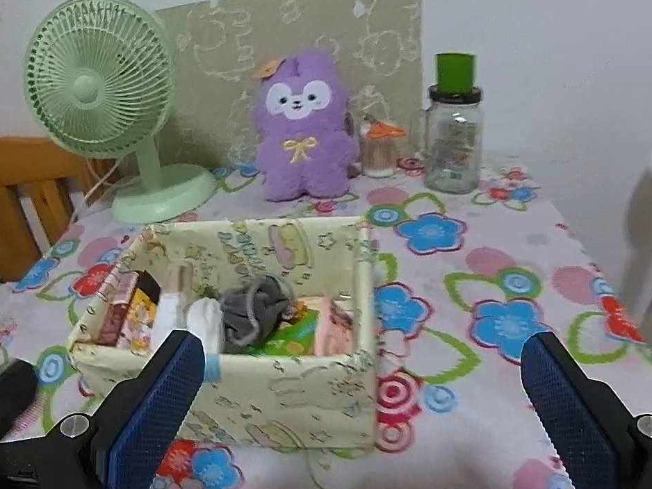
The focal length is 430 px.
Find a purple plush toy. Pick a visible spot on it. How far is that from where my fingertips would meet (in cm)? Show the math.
Where the fingertips would meet: pixel (365, 336), depth ≈ 12.9 cm
Purple plush toy: pixel (304, 152), depth ≈ 56.0 cm
Ahead = object depth - fingertip depth = 56.0 - 12.9 = 43.1 cm
Right of the fingertips ≈ -7.6 cm
Down from the fingertips ≈ -12.4 cm
Straight-line distance = √(ahead² + right² + down²) = √(43.1² + (-7.6)² + (-12.4)²) = 45.5 cm
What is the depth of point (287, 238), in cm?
34.5
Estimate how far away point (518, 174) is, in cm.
62.7
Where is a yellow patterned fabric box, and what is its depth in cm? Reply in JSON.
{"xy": [254, 399], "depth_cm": 22.6}
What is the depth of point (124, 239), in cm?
51.6
